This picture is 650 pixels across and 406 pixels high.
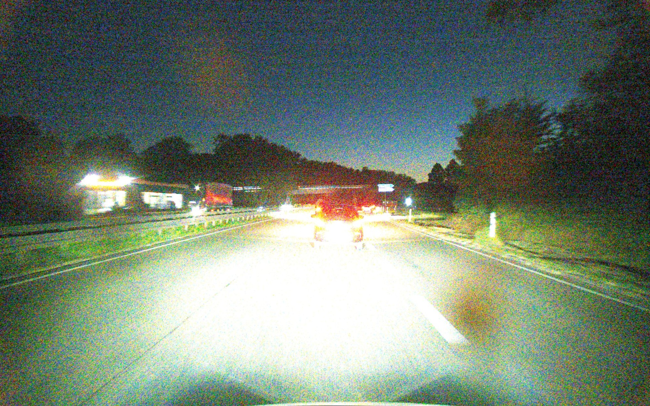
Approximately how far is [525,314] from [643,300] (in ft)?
8.54

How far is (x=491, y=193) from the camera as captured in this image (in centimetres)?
2917

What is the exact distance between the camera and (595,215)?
59.6 ft

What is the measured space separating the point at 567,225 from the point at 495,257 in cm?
548

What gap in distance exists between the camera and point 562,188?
2013cm

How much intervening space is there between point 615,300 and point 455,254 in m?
8.07

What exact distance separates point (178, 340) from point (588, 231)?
15.5 meters

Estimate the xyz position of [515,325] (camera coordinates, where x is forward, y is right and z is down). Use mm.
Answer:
(7036, 2377, 1546)

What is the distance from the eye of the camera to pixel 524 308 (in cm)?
819

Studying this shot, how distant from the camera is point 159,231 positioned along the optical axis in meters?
21.9

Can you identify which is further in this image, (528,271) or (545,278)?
(528,271)

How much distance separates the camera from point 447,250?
18.3m

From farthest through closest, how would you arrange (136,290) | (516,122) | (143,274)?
(516,122), (143,274), (136,290)

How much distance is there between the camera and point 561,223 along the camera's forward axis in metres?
20.6

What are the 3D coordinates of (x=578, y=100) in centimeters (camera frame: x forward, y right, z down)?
(1680, 761, -290)

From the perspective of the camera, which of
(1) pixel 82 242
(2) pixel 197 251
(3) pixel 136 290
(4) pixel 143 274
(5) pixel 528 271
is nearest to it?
(3) pixel 136 290

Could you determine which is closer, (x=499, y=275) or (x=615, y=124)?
(x=499, y=275)

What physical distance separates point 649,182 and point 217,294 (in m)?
13.7

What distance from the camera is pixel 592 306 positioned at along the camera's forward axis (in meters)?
8.41

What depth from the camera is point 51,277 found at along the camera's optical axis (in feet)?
35.4

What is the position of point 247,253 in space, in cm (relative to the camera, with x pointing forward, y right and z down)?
(1623, -246, 153)

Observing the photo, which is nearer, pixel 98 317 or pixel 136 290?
pixel 98 317

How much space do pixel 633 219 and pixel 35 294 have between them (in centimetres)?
1512
